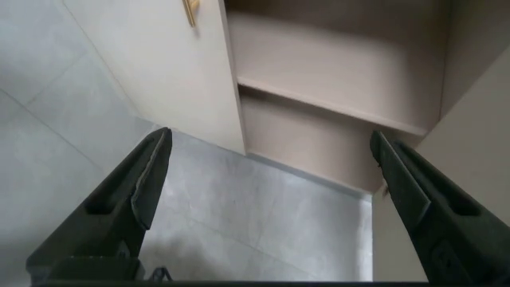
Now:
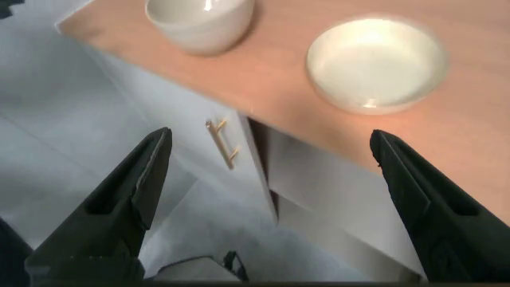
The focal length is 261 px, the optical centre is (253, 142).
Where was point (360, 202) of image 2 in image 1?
[337, 81]
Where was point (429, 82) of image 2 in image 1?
out of view
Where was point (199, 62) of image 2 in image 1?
out of view
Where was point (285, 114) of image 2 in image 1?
out of view
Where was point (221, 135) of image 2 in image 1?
out of view
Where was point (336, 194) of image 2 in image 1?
[311, 77]
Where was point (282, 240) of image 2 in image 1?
[251, 175]
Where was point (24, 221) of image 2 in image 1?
out of view
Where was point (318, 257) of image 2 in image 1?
[290, 185]
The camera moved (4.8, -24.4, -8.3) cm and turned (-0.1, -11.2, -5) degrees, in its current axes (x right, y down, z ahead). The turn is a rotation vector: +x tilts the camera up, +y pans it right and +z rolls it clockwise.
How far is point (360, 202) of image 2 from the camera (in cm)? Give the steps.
In image 1: (337, 81)
Lens distortion: small
With the camera's turn undone = (337, 81) rotated by (0.1, 11.2, 5) degrees = (404, 86)
Parallax in y = 86 - 202 = -116 px
Pixels from centre = 86 - 142 = -56 px
Depth = (focal length * move down - pixels from centre * move ahead) / parallax = (261 * (-24.4) - (-56) * (-8.3)) / (-116) = (-6368.4 - 464.8) / (-116) = -6833.2 / (-116) = 58.9 cm
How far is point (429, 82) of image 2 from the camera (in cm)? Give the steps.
In image 1: out of view, so can't triangulate
Estimated depth ~ 27.7 cm
